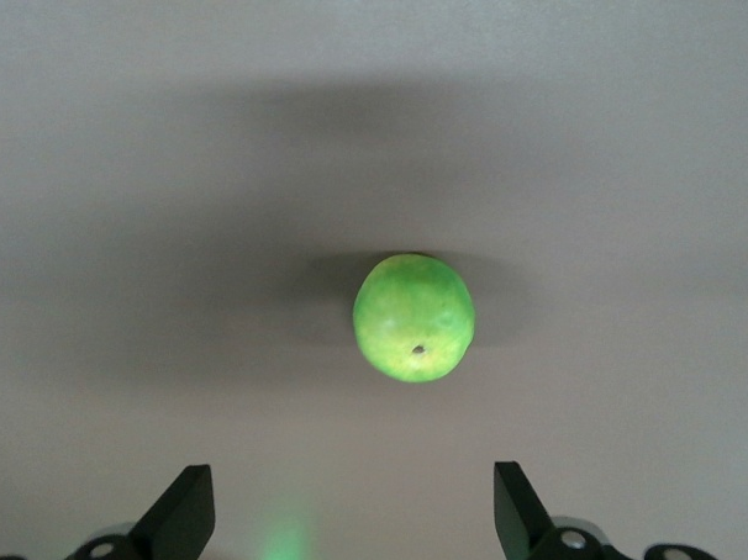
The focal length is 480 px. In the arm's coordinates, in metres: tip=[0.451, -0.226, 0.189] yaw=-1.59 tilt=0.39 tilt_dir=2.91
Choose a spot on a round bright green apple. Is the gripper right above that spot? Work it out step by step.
Round bright green apple: at (414, 315)
Going straight down, the gripper lands at: (386, 274)
Error right in the picture ≈ 0.017 m
Error up in the picture ≈ -0.015 m
Picture right, in the arm's axes = (cos(yaw), sin(yaw)) = (cos(-1.59), sin(-1.59)) = (-0.019, -1.000)
Picture up, in the arm's axes = (-sin(yaw), cos(yaw)) = (1.000, -0.019)
Move = error right · picture right + error up · picture up = 0.017 · (-0.019, -1.000) + (-0.015) · (1.000, -0.019) = (-0.015, -0.017) m
Goal = tip + move = (0.451, -0.226) + (-0.015, -0.017) = (0.436, -0.243) m
Length of the move = √((-0.015)² + (-0.017)²) = 0.023 m
Lined up (within 0.02 m)? 0.023 ≥ 0.02, so no
